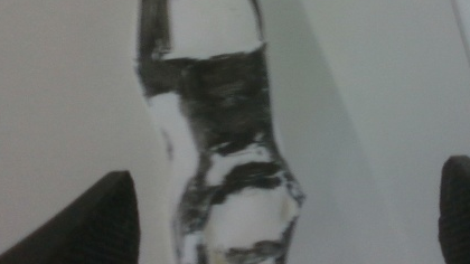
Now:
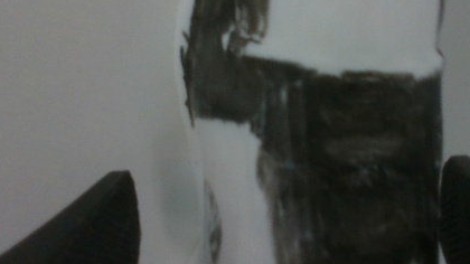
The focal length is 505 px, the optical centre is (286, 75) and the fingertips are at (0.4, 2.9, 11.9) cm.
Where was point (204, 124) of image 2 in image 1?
[153, 98]
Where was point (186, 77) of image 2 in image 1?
[141, 80]
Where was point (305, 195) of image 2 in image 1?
[202, 114]
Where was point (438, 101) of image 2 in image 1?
[262, 62]
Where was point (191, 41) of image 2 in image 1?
[140, 61]
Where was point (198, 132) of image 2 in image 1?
[152, 103]
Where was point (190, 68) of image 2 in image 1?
[142, 74]
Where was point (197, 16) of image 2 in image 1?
[139, 48]
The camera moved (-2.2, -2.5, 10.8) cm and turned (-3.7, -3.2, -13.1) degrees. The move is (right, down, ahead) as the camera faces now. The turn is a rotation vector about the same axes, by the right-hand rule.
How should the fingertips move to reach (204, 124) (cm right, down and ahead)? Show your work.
Same point in image 1: (153, 98)
Lens distortion: small
Corrected for the turn = (153, 98) rotated by (3.7, 3.2, 13.1) degrees = (184, 38)
Shift in y = 38 - 124 = -86 px
Pixels from centre = 38 - 75 = -37 px
Depth = (focal length * move down - pixels from centre * move ahead) / shift = (505 * (-2.5) - (-37) * 10.8) / (-86) = (-1262.5 - (-399.6)) / (-86) = -862.9 / (-86) = 10.0 cm
Right of the camera = (x - centre x) * depth / focal length = (204 - 286) * 10.0 / 505 = -1.6 cm
Down from the camera = (y - centre y) * depth / focal length = (124 - 75) * 10.0 / 505 = 1.0 cm
Offset = (right, down, depth) - fingertips = (-1.6, 1.0, 10.0) - (0.4, 2.9, 11.9) = (-2.0, -1.9, -1.9) cm
Would closing now pinch that exact spot? no
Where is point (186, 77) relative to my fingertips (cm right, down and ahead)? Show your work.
Same point in image 1: (141, 80)
Lens distortion: small
Corrected for the turn = (141, 80) rotated by (3.7, 3.2, 13.1) degrees = (177, 18)
Shift in y = 18 - 77 = -59 px
Pixels from centre = 18 - 75 = -57 px
Depth = (focal length * move down - pixels from centre * move ahead) / shift = (505 * (-2.5) - (-57) * 10.8) / (-59) = (-1262.5 - (-615.6)) / (-59) = -646.9 / (-59) = 11.0 cm
Right of the camera = (x - centre x) * depth / focal length = (186 - 286) * 11.0 / 505 = -2.2 cm
Down from the camera = (y - centre y) * depth / focal length = (77 - 75) * 11.0 / 505 = 0.0 cm
Offset = (right, down, depth) - fingertips = (-2.2, 0.0, 11.0) - (0.4, 2.9, 11.9) = (-2.6, -2.9, -0.9) cm
Would closing now pinch that exact spot? no
